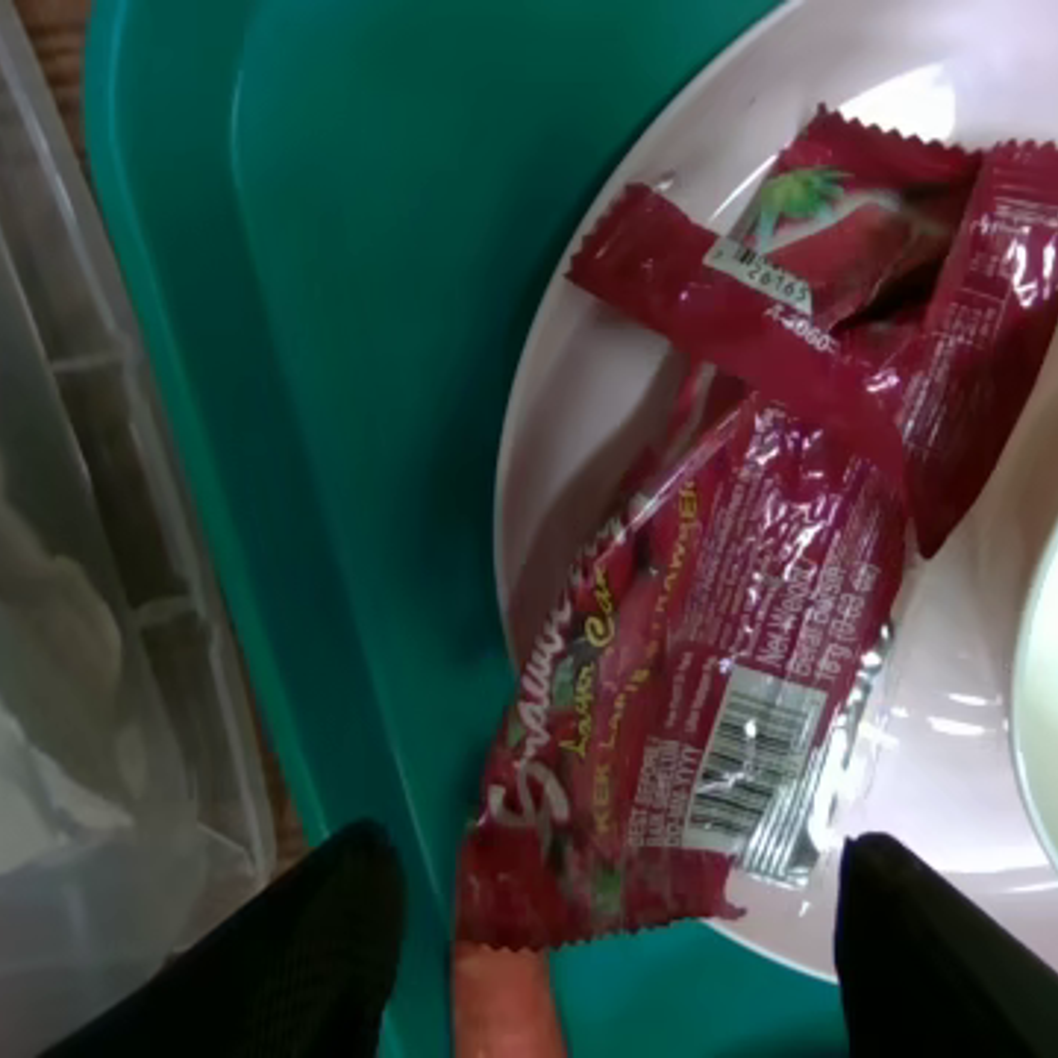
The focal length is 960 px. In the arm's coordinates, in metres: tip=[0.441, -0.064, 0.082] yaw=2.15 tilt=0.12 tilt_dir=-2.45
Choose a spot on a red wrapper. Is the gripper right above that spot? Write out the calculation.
Red wrapper: at (733, 583)
Spot straight below the gripper: (621, 656)
Offset right in the picture ≈ 0.017 m
Offset up in the picture ≈ 0.007 m
Picture right, in the arm's axes = (cos(yaw), sin(yaw)) = (cos(2.15), sin(2.15)) = (-0.547, 0.837)
Picture up, in the arm's axes = (-sin(yaw), cos(yaw)) = (-0.837, -0.547)
Move = offset right × picture right + offset up × picture up = 0.017 × (-0.547, 0.837) + 0.007 × (-0.837, -0.547) = (-0.015, 0.010) m
Goal = tip + move = (0.441, -0.064) + (-0.015, 0.010) = (0.426, -0.054) m
Length of the move = √((-0.015)² + 0.010²) = 0.018 m
Lined up (within 0.02 m)? 0.018 < 0.02, so yes
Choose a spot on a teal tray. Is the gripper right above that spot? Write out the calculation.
Teal tray: at (357, 148)
Spot straight below the gripper: (621, 656)
Offset right in the picture ≈ -0.042 m
Offset up in the picture ≈ 0.071 m
Picture right, in the arm's axes = (cos(yaw), sin(yaw)) = (cos(2.15), sin(2.15)) = (-0.547, 0.837)
Picture up, in the arm's axes = (-sin(yaw), cos(yaw)) = (-0.837, -0.547)
Move = offset right × picture right + offset up × picture up = -0.042 × (-0.547, 0.837) + 0.071 × (-0.837, -0.547) = (-0.036, -0.074) m
Goal = tip + move = (0.441, -0.064) + (-0.036, -0.074) = (0.405, -0.138) m
Length of the move = √((-0.036)² + (-0.074)²) = 0.082 m
Lined up (within 0.02 m)? 0.082 ≥ 0.02, so no
